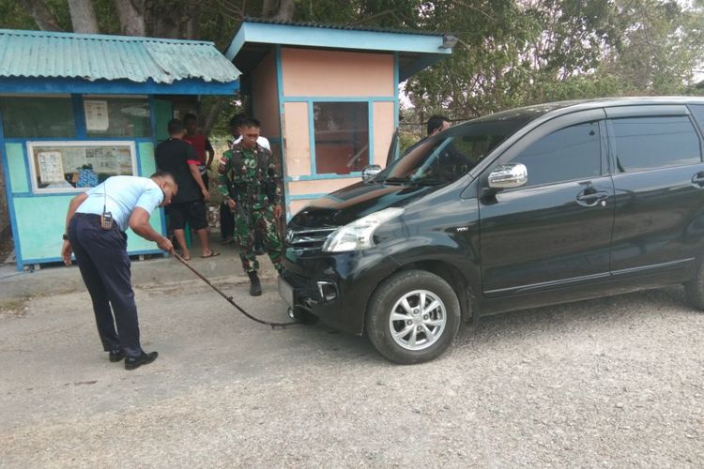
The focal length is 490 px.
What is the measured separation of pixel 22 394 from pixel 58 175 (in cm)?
337

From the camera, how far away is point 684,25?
18.0 m

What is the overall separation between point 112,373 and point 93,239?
1.00 m

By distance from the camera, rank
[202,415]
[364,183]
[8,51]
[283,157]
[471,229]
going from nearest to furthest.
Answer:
[202,415] < [471,229] < [364,183] < [8,51] < [283,157]

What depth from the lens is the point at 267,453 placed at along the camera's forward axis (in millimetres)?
2537

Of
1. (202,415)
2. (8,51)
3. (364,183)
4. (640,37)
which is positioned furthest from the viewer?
(640,37)

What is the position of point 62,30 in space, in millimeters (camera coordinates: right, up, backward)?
(-4532, 3195, -7648)

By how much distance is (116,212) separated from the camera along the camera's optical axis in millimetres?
3467

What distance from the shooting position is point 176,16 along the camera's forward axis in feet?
28.5

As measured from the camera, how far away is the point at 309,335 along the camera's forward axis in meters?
4.11

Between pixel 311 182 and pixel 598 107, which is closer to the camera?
pixel 598 107

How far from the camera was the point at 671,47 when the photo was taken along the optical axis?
1692 centimetres

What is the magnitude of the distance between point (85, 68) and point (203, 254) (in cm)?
258

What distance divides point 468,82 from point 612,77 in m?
3.34

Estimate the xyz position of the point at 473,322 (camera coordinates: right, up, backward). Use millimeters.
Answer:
(919, -663, -3693)

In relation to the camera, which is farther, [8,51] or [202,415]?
[8,51]

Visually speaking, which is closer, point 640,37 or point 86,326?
point 86,326

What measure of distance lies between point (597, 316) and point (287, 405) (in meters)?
2.83

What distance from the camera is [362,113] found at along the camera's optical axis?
7086 mm

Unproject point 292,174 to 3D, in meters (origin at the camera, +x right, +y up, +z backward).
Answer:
(-0.82, 0.82, -6.76)

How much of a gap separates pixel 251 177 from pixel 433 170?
208 centimetres

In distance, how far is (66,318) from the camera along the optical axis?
482 centimetres

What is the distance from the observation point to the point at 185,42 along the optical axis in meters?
6.35
